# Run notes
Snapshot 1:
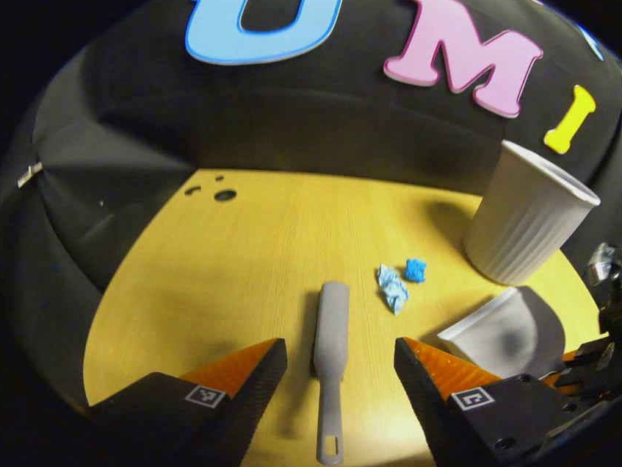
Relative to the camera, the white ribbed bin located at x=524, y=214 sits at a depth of 0.243 m.
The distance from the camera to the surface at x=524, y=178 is 0.226 m.
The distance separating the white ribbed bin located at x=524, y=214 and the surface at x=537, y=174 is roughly 0.076 m.
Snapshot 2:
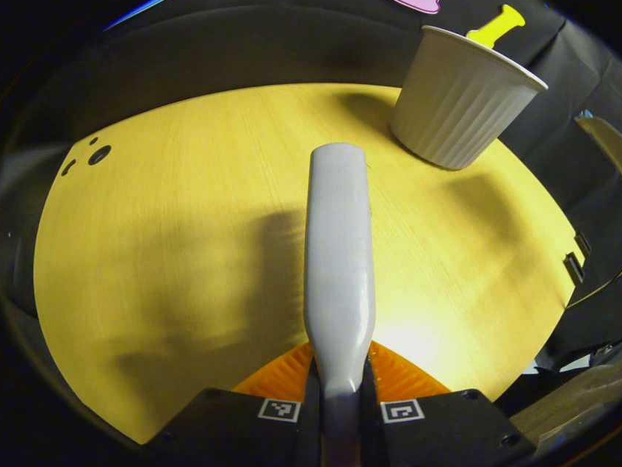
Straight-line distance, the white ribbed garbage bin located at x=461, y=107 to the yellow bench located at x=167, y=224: 0.346 m.
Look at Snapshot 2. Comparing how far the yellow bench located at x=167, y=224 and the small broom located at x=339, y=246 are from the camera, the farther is the yellow bench.
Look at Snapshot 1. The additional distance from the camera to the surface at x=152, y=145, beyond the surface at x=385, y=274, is 0.096 m.
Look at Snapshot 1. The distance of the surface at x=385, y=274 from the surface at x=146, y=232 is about 0.452 m.
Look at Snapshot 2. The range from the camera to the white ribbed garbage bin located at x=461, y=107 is 0.189 m.
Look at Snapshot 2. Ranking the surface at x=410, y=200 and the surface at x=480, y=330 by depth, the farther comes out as the surface at x=410, y=200.
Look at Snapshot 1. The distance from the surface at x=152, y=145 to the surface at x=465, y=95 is 0.696 m.
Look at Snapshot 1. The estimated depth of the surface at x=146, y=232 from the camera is 0.384 m.
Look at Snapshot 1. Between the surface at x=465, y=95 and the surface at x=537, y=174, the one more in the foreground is the surface at x=537, y=174.
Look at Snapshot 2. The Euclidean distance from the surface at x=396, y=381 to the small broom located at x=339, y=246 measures 0.078 m.
